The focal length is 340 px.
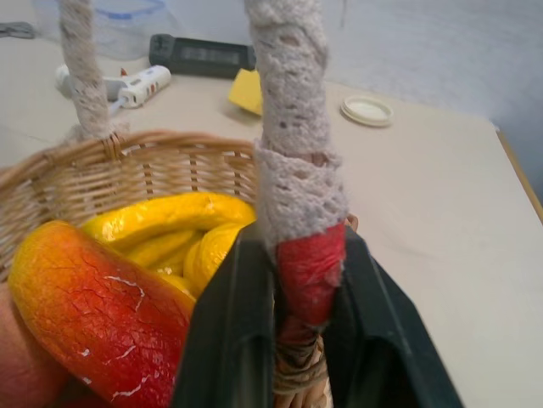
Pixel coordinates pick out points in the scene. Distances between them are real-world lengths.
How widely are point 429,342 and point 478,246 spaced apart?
13.36 inches

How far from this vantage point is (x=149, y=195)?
25.1cm

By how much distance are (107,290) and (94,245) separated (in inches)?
1.20

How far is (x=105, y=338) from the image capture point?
0.393 feet

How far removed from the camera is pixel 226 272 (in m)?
0.064

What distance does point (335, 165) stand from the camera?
0.065 metres

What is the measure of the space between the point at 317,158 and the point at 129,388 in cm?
10.2

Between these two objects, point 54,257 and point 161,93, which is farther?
point 161,93

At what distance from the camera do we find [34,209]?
0.677ft

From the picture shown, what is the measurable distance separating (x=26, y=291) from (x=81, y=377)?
4.2cm

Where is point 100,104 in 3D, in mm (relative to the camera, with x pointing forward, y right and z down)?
(223, -111, -67)

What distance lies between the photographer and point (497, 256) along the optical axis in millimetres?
333

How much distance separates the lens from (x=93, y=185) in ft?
0.737

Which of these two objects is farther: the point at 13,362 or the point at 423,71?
the point at 423,71

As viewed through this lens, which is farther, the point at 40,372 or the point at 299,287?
the point at 40,372

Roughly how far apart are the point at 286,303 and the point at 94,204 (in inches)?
7.91

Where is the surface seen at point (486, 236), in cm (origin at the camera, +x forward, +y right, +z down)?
(35.5, 23.7, 3.6)

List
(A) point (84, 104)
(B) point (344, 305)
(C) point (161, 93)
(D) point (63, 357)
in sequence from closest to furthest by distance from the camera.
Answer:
(B) point (344, 305) < (D) point (63, 357) < (A) point (84, 104) < (C) point (161, 93)

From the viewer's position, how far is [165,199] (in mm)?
221

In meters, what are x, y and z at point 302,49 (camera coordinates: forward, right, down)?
(0.063, 0.007, -0.029)

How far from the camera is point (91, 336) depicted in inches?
4.71

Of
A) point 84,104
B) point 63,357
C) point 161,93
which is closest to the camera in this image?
point 63,357

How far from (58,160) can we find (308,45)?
20.0cm
